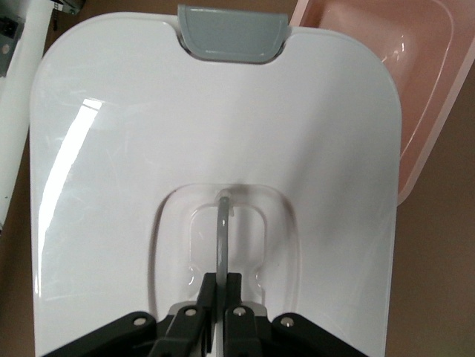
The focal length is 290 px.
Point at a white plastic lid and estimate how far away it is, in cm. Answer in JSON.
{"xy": [216, 134], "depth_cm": 17.6}
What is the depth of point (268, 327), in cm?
11.3
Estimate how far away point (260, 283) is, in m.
0.192
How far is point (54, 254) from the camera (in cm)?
16.9
